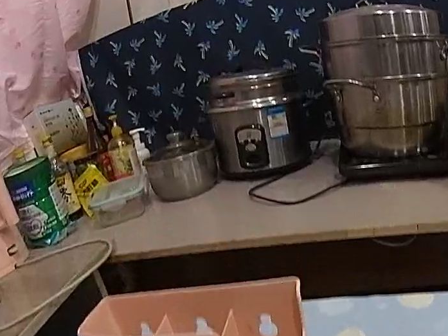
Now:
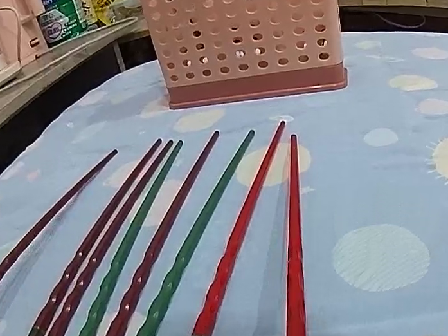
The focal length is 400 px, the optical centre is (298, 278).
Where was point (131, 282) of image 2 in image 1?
out of view
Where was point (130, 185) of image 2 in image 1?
out of view
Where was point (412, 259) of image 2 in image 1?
out of view
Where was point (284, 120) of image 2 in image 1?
out of view
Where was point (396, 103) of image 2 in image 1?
out of view
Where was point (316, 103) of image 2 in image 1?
out of view
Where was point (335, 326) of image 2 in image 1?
out of view
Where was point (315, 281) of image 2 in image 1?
out of view
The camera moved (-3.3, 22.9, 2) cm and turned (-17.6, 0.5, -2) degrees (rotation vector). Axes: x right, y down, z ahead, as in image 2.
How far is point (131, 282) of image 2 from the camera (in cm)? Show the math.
In image 1: out of view, so can't triangulate
Depth by eye ≈ 20.7 cm
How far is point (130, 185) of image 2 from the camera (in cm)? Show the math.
In image 1: out of view, so can't triangulate
Depth by eye ≈ 28.6 cm
